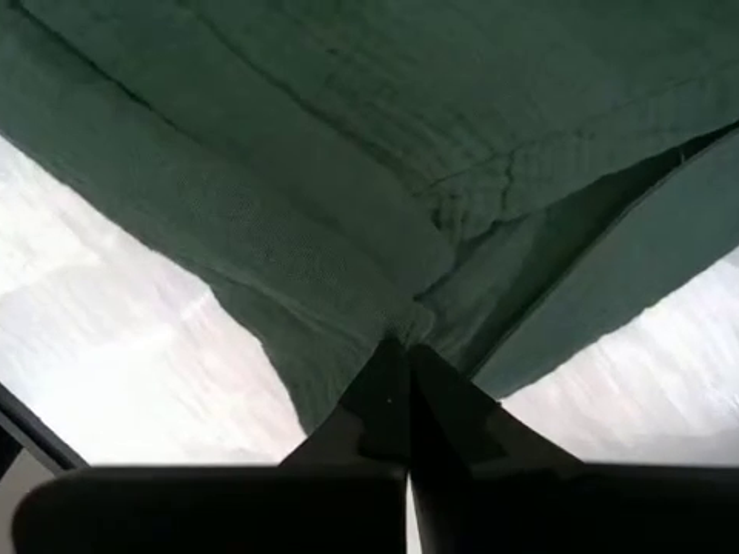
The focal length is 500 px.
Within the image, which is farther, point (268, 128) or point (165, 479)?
point (268, 128)

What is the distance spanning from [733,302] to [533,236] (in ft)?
0.30

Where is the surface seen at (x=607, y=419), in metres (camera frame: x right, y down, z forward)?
(0.098, 0.059, 0.207)

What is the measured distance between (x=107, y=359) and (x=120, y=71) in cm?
12.2

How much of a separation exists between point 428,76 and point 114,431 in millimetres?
202

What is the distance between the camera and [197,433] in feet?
0.72

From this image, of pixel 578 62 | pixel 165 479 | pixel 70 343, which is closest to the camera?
pixel 165 479

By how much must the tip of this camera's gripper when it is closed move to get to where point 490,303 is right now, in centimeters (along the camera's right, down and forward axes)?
(3.3, -1.0, 5.4)

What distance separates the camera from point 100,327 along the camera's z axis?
0.685 ft

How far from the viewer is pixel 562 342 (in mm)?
167

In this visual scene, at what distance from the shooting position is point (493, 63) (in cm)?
15.3

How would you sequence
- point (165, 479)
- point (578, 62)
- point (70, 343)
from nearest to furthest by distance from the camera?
point (165, 479)
point (578, 62)
point (70, 343)

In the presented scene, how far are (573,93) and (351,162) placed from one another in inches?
2.78

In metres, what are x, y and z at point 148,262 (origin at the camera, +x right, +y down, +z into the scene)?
(-0.090, -0.006, 0.200)

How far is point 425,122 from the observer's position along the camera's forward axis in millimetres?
158

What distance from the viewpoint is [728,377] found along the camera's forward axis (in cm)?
19.9

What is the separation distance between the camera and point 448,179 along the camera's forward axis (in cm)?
16.1

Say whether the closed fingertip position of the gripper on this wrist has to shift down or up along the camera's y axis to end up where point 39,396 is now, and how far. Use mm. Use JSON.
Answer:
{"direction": "down", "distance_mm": 36}

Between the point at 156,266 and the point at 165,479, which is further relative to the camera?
the point at 156,266

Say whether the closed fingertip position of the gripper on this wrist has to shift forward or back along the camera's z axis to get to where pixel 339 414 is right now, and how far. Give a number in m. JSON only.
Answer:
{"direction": "back", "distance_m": 0.039}

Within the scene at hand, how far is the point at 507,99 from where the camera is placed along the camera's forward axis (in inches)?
6.08

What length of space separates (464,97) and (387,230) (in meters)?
0.05

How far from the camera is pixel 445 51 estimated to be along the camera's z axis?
0.504 ft

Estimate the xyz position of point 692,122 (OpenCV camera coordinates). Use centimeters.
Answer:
(9.7, -4.7, 15.3)

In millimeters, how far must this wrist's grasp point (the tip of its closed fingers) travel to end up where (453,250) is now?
64

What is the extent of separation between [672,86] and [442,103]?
68 millimetres
